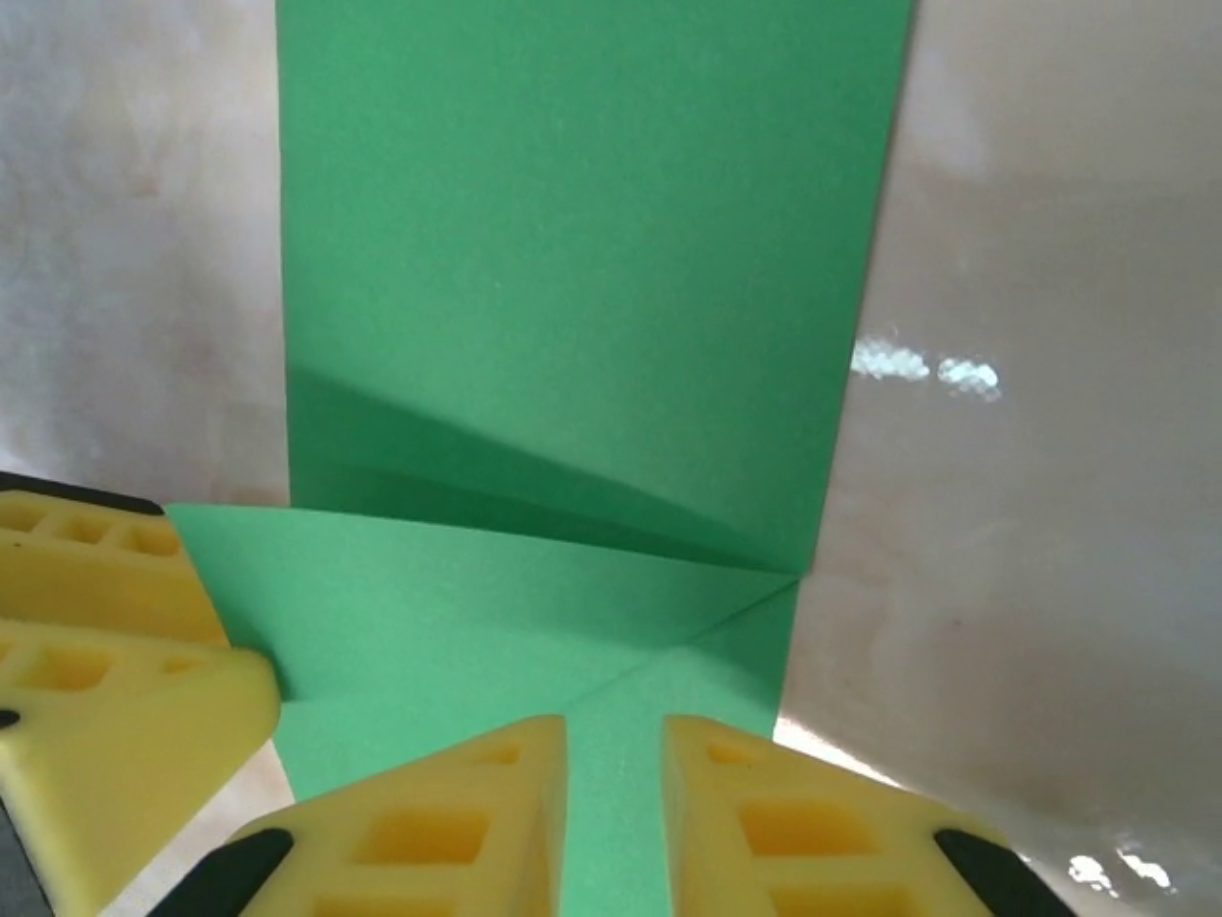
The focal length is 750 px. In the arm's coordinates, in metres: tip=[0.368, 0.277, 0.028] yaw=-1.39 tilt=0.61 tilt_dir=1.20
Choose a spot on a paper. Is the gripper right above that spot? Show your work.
Paper: pixel (573, 247)
Spot straight below the gripper: (678, 695)
Error right in the image ~ -0.015 m
Error up in the image ~ 0.063 m
Image right, in the arm's axes = (cos(yaw), sin(yaw)) = (cos(-1.39), sin(-1.39)) = (0.180, -0.984)
Image up, in the arm's axes = (-sin(yaw), cos(yaw)) = (0.984, 0.180)
Move = error right * image right + error up * image up = -0.015 * (0.180, -0.984) + 0.063 * (0.984, 0.180) = (0.059, 0.026) m
Goal = tip + move = (0.368, 0.277) + (0.059, 0.026) = (0.427, 0.303) m
Distance to move = sqrt(0.059**2 + 0.026**2) = 0.064 m
Lined up (within 0.02 m)? 0.064 >= 0.02, so no
